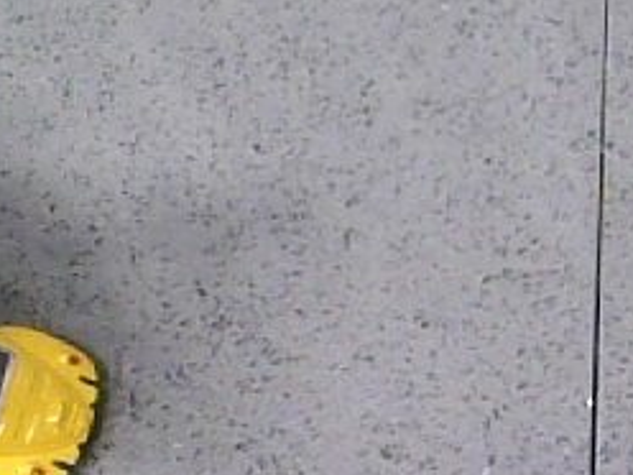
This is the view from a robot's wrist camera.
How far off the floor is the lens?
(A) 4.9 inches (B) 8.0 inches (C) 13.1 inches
C
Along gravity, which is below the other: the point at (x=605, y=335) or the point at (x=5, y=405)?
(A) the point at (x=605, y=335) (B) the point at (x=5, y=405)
A
